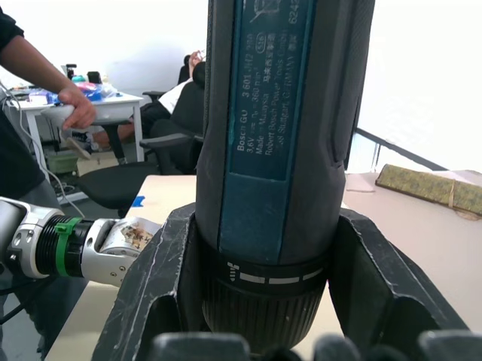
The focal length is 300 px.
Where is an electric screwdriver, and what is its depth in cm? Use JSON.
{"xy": [287, 64], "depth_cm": 5.8}
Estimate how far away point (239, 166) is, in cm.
6.5
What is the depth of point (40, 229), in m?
0.274
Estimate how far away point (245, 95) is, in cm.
6.1
